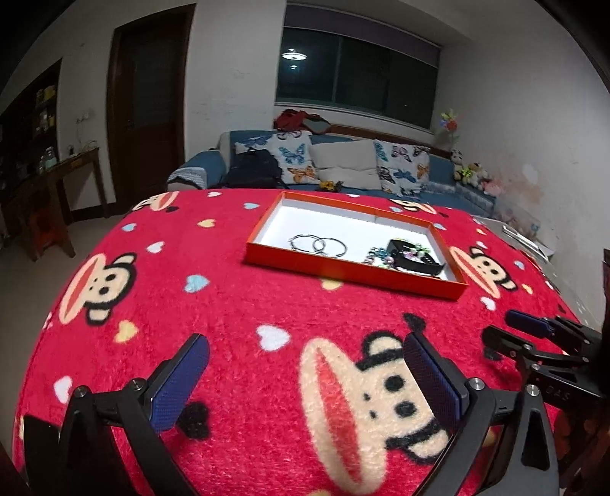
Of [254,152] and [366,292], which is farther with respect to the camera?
[254,152]

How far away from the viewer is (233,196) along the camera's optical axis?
0.493 meters

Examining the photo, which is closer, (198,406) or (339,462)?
(339,462)

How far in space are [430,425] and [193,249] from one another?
35.8cm

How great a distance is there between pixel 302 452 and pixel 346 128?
7.853ft

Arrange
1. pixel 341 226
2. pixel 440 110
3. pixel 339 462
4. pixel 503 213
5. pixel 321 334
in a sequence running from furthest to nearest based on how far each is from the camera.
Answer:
1. pixel 440 110
2. pixel 503 213
3. pixel 341 226
4. pixel 321 334
5. pixel 339 462

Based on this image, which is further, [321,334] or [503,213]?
[503,213]

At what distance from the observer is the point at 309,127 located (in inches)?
68.86

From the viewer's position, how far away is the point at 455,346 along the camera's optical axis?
0.218m

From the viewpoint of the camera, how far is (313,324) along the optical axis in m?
0.232

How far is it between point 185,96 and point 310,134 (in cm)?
116.6

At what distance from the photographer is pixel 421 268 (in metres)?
0.311

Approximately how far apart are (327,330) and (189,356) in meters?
0.158

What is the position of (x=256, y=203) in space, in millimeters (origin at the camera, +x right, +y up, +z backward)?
(-100, 126, -463)

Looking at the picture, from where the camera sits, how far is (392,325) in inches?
9.38

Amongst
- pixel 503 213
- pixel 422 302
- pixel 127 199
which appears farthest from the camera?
pixel 127 199

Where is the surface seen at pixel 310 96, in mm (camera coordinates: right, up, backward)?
(55, 1914, -2164)

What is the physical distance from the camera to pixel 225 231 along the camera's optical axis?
0.364 meters

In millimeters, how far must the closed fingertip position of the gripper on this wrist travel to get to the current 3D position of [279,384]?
80

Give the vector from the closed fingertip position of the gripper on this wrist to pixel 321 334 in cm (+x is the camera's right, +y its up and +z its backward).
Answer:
(1.6, -3.2, -9.2)

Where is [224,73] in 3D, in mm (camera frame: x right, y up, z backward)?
(-673, 1599, -1372)

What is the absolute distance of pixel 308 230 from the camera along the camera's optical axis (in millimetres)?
378

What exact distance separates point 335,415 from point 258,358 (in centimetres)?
8.2

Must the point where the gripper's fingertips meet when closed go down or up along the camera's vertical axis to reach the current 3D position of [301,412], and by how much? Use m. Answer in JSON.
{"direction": "down", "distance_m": 0.079}

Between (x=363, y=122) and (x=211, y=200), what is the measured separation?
246.3 centimetres

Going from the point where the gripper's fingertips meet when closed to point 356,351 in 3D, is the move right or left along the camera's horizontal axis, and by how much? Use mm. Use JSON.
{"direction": "right", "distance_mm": 48}

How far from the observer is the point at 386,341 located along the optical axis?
0.721 feet
